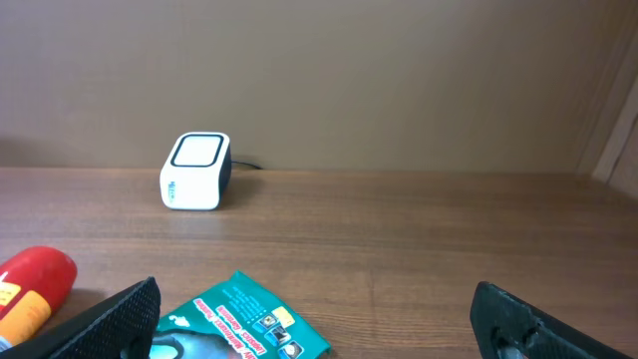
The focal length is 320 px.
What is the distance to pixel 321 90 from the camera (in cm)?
57.7

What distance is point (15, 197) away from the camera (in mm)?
526

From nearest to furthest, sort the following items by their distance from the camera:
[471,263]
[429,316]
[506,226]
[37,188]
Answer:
[429,316] < [471,263] < [506,226] < [37,188]

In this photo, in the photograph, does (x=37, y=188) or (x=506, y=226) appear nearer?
(x=506, y=226)

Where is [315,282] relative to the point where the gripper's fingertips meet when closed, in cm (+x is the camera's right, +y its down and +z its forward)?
(0.0, 8.1, 26.5)

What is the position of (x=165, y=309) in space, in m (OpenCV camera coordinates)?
(-0.151, 0.132, 0.323)

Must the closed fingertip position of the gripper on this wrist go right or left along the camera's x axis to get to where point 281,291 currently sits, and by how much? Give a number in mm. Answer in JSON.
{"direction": "left", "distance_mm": 37}

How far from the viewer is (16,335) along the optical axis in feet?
0.865

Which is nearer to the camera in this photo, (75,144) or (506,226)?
(506,226)

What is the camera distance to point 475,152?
0.625m

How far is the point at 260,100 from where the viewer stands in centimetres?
58.6

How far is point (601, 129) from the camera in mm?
604

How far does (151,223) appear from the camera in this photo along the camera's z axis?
46.4 centimetres

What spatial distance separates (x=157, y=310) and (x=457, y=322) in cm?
30.3

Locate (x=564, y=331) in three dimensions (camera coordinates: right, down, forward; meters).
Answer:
(0.050, 0.031, 0.065)

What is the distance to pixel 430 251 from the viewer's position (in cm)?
41.1

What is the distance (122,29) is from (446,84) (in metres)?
0.563

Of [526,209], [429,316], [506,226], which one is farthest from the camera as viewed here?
[526,209]

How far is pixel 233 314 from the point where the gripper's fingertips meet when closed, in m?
0.228

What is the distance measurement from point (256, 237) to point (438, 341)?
0.814 feet

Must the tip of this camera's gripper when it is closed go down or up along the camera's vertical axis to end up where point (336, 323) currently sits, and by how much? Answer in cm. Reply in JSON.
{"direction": "down", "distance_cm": 10.5}

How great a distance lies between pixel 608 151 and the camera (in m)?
0.614

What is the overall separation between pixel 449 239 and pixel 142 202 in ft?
1.536

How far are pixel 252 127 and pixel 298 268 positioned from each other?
0.320 m

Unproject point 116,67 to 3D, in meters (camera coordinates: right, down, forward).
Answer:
(-0.351, -0.195, 0.563)

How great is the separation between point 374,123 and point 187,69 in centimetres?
34.7

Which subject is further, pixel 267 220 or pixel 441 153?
pixel 441 153
